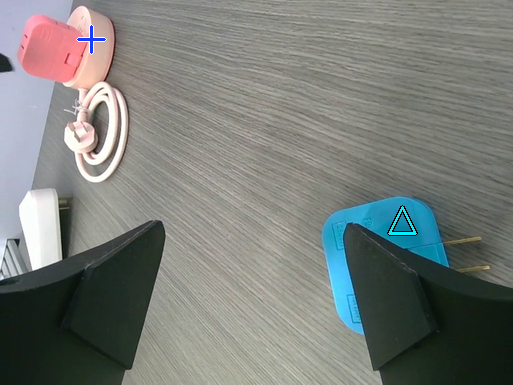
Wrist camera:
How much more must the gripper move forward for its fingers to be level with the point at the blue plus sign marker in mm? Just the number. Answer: 284
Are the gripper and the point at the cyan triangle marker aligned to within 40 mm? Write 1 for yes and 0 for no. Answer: 0
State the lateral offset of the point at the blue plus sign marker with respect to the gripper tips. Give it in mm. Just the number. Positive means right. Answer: -191
